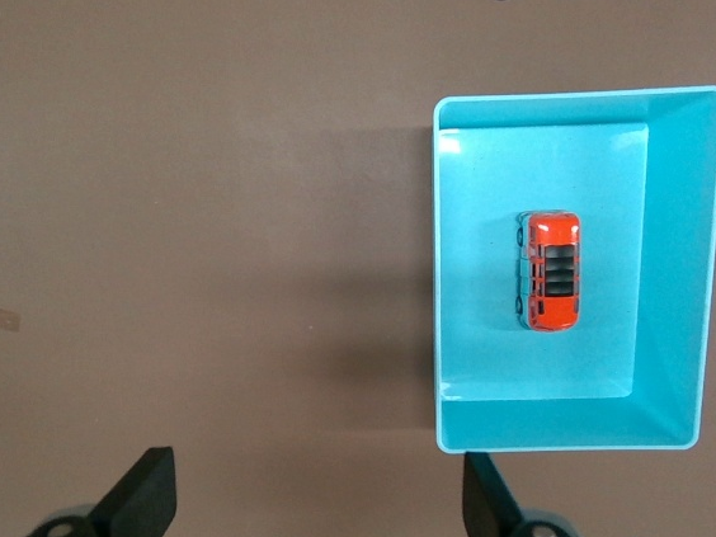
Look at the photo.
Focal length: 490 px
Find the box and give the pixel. (x=678, y=271)
